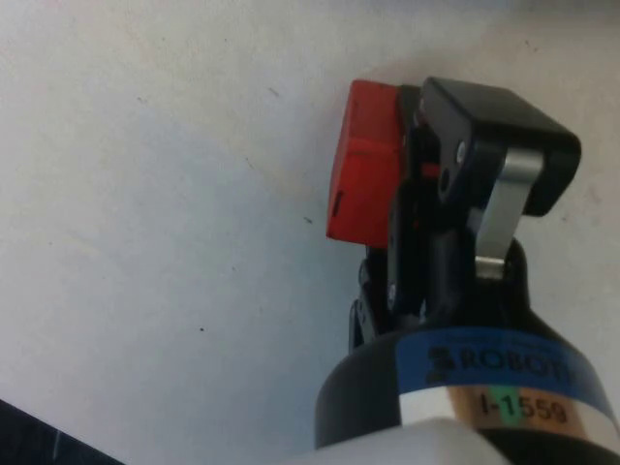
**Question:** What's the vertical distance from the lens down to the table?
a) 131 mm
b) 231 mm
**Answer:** b)

